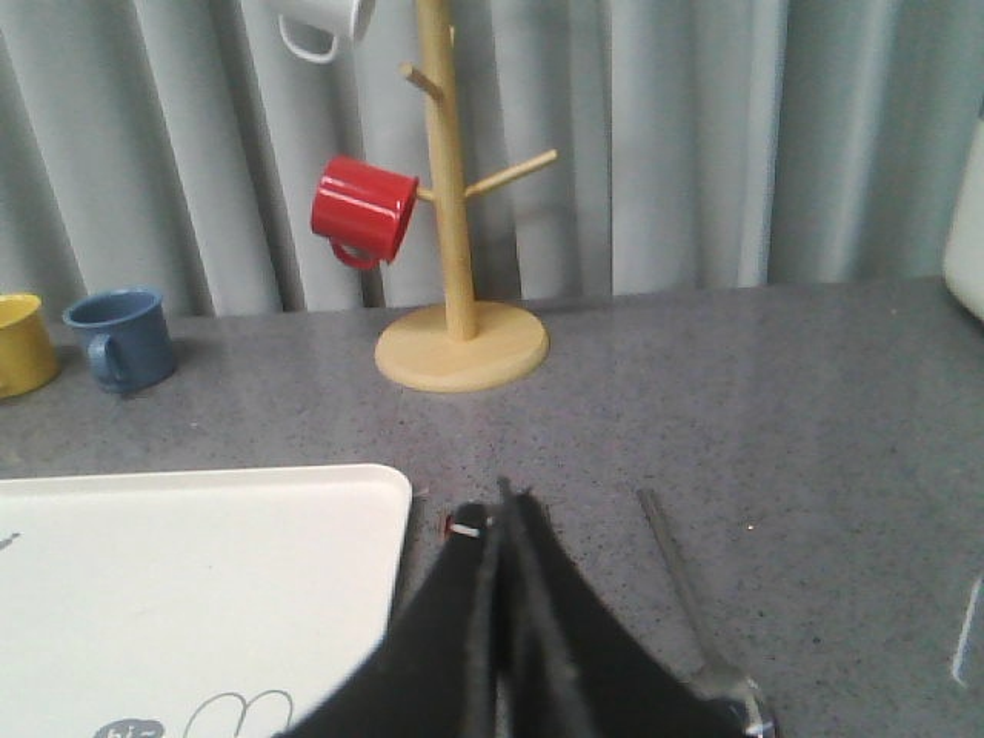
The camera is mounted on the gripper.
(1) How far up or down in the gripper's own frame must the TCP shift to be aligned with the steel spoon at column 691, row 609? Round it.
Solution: down by 19 cm
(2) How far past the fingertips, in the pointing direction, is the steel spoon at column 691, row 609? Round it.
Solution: approx. 22 cm
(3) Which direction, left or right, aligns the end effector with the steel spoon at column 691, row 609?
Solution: right
